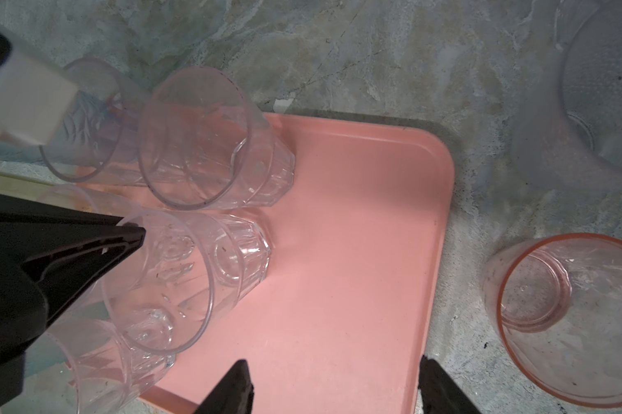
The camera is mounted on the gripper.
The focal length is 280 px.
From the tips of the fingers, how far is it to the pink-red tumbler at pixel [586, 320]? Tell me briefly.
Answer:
Around 18.6 centimeters to the pink-red tumbler at pixel [586, 320].
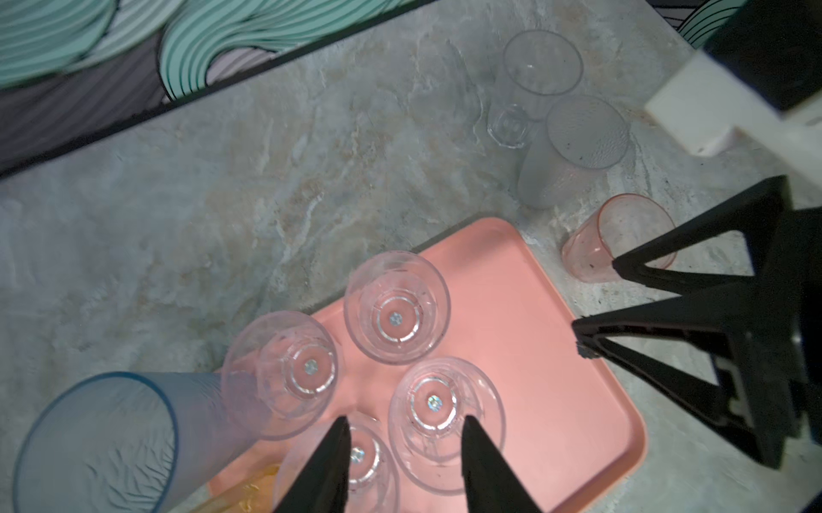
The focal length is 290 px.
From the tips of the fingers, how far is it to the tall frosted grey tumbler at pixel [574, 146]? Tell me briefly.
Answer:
Around 27.3 centimeters to the tall frosted grey tumbler at pixel [574, 146].
